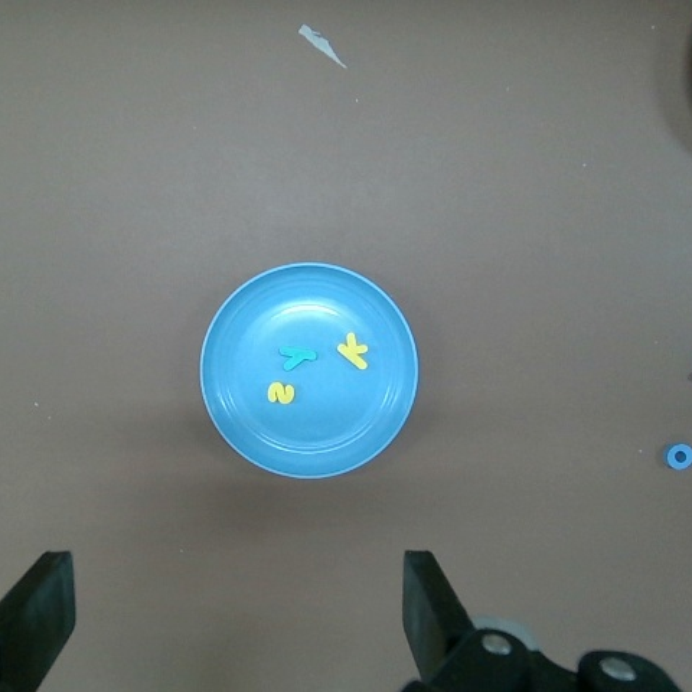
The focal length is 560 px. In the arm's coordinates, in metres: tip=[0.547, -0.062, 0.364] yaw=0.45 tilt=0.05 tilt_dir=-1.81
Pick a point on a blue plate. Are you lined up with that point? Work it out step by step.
Blue plate: at (307, 356)
Spot straight below the gripper: (278, 368)
Offset right in the picture ≈ 0.027 m
Offset up in the picture ≈ 0.010 m
Picture right, in the arm's axes = (cos(yaw), sin(yaw)) = (cos(0.45), sin(0.45)) = (0.900, 0.435)
Picture up, in the arm's axes = (-sin(yaw), cos(yaw)) = (-0.435, 0.900)
Move = offset right × picture right + offset up × picture up = 0.027 × (0.900, 0.435) + 0.010 × (-0.435, 0.900) = (0.020, 0.021) m
New position = tip + move = (0.547, -0.062) + (0.020, 0.021) = (0.567, -0.041) m
Length of the move = √(0.020² + 0.021²) = 0.029 m
Lined up (within 0.02 m)? 0.029 ≥ 0.02, so no
